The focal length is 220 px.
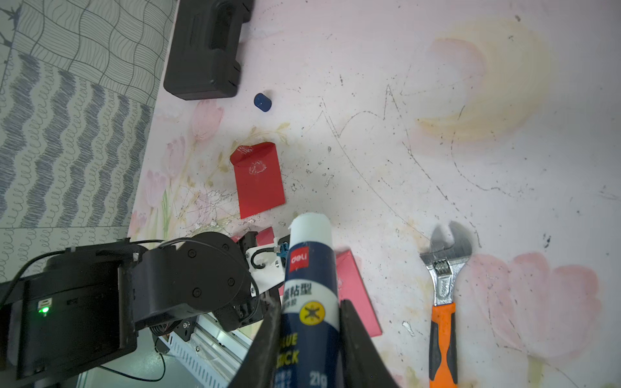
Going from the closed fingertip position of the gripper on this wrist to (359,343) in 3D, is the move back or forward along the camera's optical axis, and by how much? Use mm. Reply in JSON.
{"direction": "back", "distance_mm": 27}

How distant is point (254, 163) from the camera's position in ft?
1.411

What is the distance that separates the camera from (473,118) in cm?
27.1

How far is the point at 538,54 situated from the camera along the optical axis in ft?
0.815

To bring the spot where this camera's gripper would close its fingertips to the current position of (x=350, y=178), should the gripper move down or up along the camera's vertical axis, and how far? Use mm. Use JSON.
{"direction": "up", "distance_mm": 67}

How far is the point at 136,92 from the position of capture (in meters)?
0.635

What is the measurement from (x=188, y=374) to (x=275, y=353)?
0.547 meters

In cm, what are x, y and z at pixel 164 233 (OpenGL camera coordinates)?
(-36.2, -10.4, -55.0)

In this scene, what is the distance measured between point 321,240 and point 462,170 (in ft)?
0.827

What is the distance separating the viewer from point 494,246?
0.815 ft

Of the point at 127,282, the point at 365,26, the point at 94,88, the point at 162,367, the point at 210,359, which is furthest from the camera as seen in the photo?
the point at 94,88

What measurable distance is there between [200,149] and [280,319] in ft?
1.709

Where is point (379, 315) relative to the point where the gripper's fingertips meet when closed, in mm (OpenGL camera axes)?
(98, -110, -202)

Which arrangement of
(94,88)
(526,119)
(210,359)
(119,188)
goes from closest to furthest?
(526,119) < (210,359) < (94,88) < (119,188)

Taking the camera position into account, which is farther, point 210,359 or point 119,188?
point 119,188

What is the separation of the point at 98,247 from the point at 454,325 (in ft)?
1.236

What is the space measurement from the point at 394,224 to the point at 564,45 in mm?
260

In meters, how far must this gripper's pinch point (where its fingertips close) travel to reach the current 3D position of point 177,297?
0.116

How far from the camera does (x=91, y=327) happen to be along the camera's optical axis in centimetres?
17.1

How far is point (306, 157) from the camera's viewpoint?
37.8 centimetres

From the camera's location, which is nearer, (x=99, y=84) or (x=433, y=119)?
(x=433, y=119)

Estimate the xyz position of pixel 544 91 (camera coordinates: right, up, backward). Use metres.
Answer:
(0.266, 0.103, -0.243)

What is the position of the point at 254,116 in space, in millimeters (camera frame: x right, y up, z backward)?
(-109, 140, -447)

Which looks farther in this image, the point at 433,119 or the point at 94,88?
the point at 94,88

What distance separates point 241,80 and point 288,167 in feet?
0.764

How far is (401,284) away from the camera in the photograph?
0.289 metres

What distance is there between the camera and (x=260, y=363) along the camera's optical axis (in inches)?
2.39
